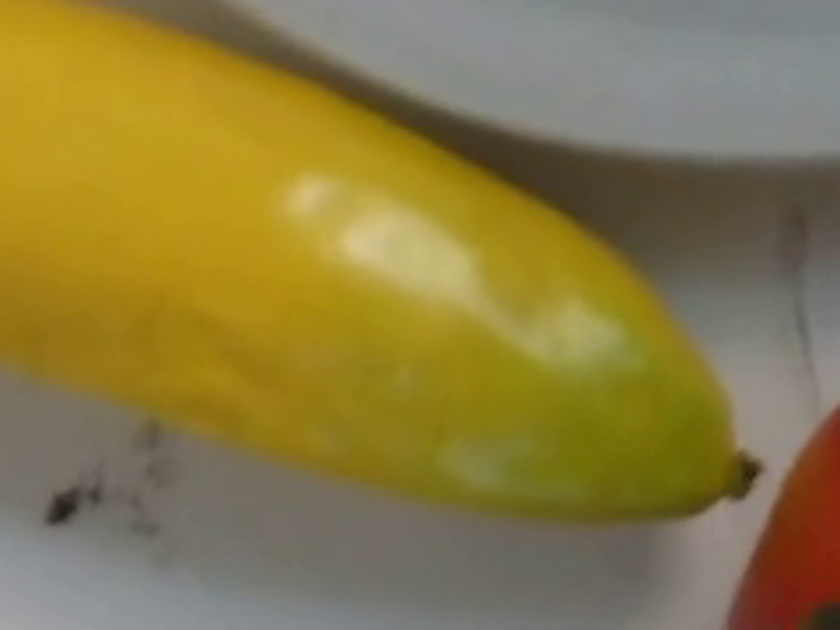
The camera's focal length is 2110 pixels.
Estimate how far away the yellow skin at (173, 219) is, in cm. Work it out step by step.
Physical size ≈ 3.4 cm
Endpoints: (122, 401), (221, 50)
Size in pixels = √((221 − 122)² + (401 − 50)²) = 365 px
Depth = focal length × physical size / size in pixels = 2110 × 3.4 / 365 = 19.7 cm
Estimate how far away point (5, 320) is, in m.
0.193
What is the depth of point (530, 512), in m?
0.196
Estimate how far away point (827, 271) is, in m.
0.216
